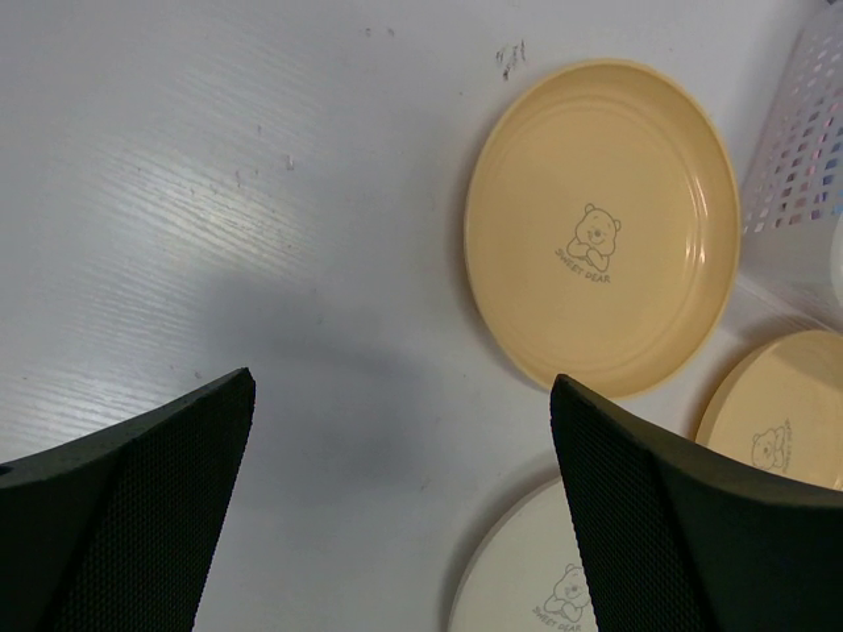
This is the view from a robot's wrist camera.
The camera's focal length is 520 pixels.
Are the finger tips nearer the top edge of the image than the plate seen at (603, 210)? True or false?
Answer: false
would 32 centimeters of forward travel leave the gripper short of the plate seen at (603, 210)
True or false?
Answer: false
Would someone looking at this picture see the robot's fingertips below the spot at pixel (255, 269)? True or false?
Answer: true
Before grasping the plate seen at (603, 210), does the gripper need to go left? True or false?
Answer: false
